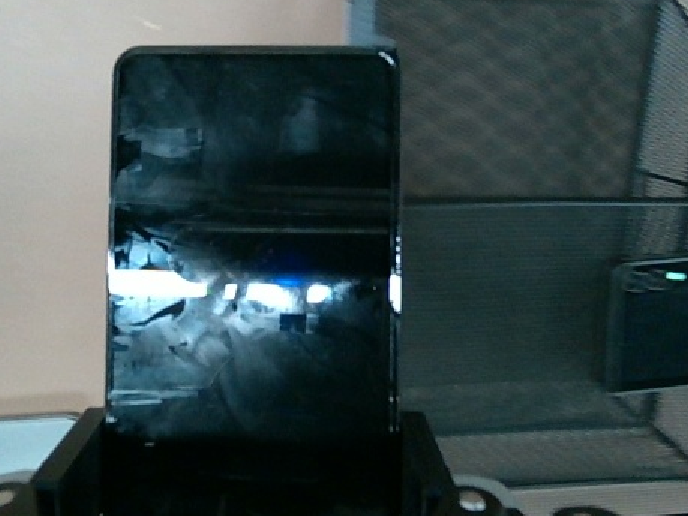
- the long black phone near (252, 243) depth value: 143 millimeters
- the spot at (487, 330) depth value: 490 millimeters
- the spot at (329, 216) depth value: 144 millimeters
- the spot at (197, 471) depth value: 142 millimeters
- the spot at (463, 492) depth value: 118 millimeters
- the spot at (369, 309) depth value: 144 millimeters
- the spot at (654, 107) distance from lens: 460 millimeters
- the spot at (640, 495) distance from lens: 391 millimeters
